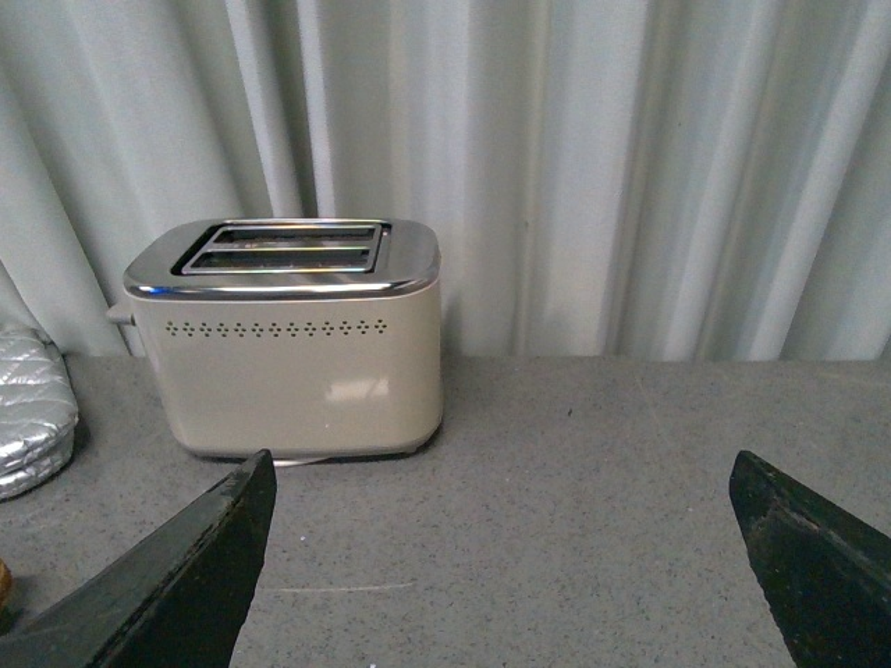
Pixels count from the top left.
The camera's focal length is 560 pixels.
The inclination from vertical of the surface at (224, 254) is 88°.
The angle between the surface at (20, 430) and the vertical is 83°.
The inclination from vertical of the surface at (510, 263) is 1°.
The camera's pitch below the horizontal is 29°.
